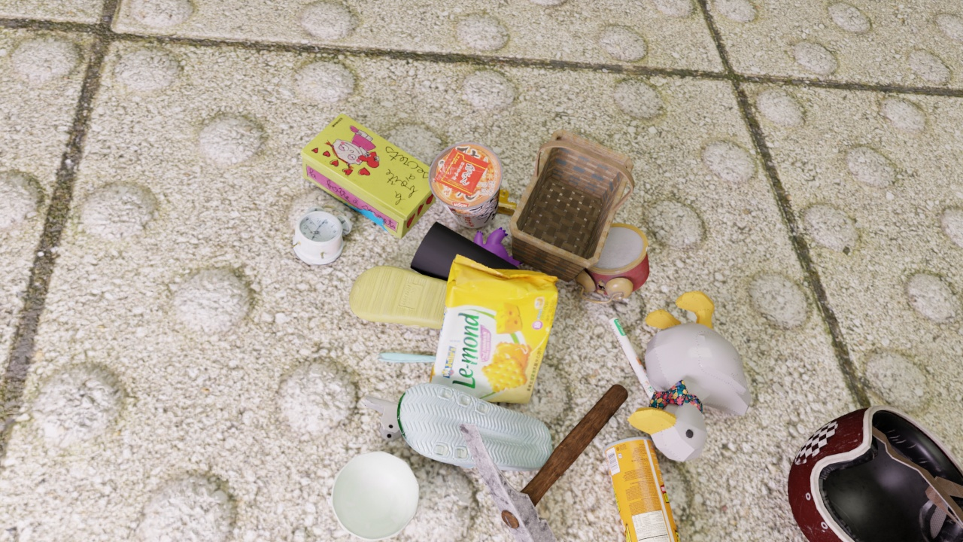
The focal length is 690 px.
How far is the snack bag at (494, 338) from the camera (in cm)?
101.2
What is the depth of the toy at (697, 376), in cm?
106.7
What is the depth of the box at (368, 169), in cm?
120.8
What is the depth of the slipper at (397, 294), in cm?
108.8
